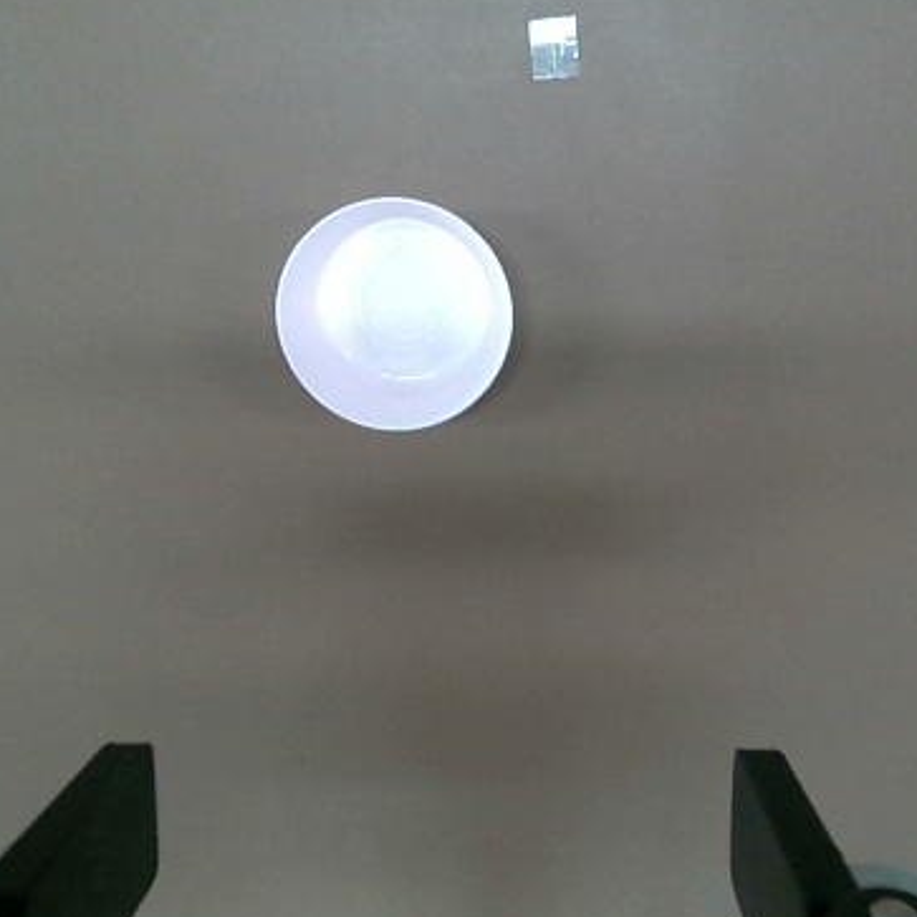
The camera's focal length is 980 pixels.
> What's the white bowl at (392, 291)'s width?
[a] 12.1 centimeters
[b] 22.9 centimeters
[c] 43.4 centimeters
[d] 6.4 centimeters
a
